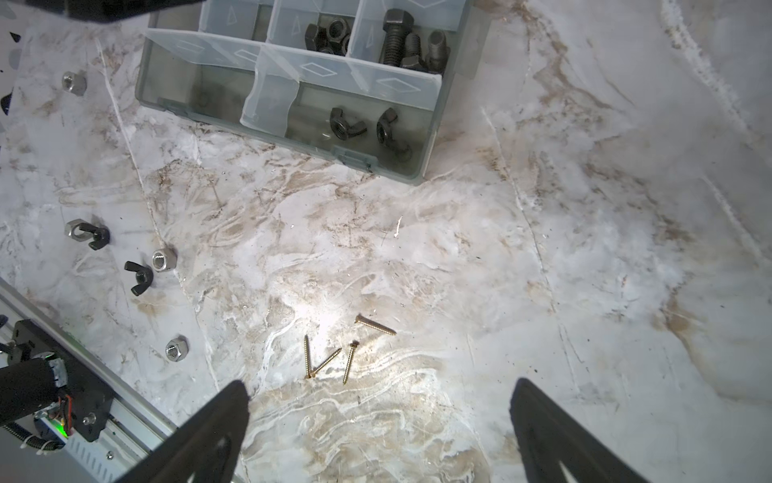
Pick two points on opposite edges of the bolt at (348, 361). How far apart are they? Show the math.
True size ≈ 3.9 cm
Opposite edges: (343, 380), (355, 341)
Size in pixels = √((355 - 343)² + (380 - 341)²) = 41 px
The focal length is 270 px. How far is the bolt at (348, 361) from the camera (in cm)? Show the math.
Depth = focal length × true size / size in pixels = 270 × 3.9 / 41 = 25.7 cm
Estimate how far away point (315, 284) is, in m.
0.272
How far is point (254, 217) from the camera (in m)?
0.291
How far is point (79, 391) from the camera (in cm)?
35.2
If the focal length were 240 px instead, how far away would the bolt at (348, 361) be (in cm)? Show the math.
Depth = focal length × true size / size in pixels = 240 × 3.9 / 41 = 22.8 cm
